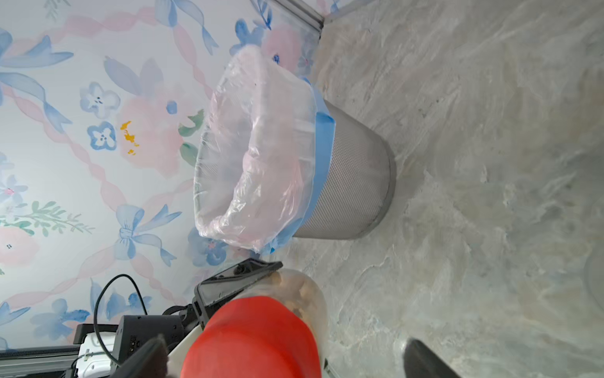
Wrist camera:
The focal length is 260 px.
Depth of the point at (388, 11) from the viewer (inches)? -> ~22.9in
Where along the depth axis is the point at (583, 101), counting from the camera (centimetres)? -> ~30.6cm
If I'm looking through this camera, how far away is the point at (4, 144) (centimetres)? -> ~49.5cm
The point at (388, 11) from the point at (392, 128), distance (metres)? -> ~0.253m
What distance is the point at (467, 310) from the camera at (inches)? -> ~13.6in
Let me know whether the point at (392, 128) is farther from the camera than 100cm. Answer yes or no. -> no
